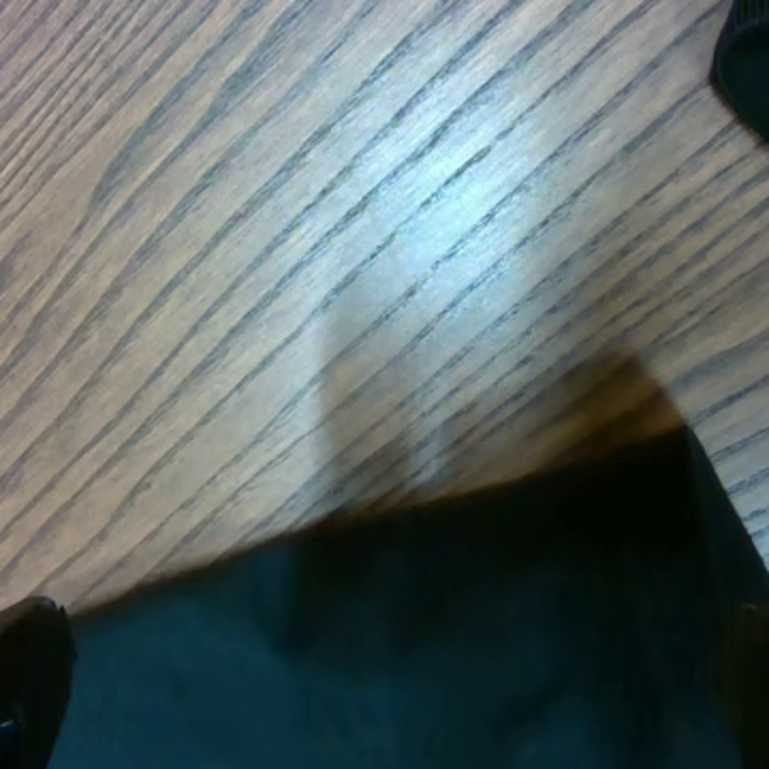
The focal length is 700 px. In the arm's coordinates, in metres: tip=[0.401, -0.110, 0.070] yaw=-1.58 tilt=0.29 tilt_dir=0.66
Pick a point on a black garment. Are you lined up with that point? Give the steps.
Black garment: at (477, 631)
Going straight down, the gripper lands at: (452, 462)
Gap right in the picture ~ 0.007 m
Gap up in the picture ~ -0.043 m
Picture right, in the arm's axes = (cos(yaw), sin(yaw)) = (cos(-1.58), sin(-1.58)) = (-0.009, -1.000)
Picture up, in the arm's axes = (-sin(yaw), cos(yaw)) = (1.000, -0.009)
Move = gap right * picture right + gap up * picture up = 0.007 * (-0.009, -1.000) + (-0.043) * (1.000, -0.009) = (-0.043, -0.007) m
Target = tip + move = (0.401, -0.110) + (-0.043, -0.007) = (0.358, -0.117) m
Length of the move = sqrt((-0.043)**2 + (-0.007)**2) = 0.044 m
Lined up (within 0.02 m)? 0.044 >= 0.02, so no
